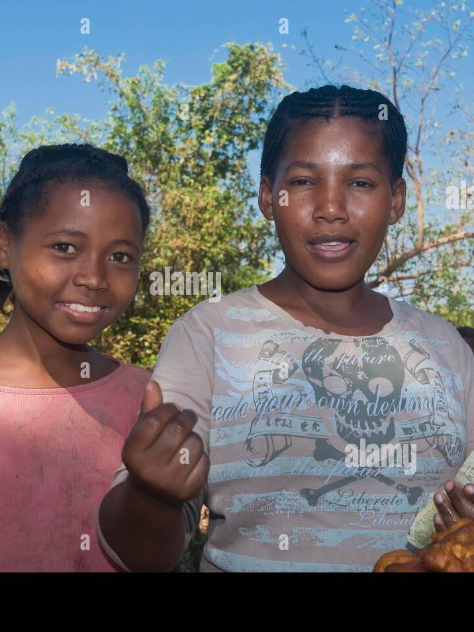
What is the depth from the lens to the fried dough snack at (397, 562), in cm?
151.6
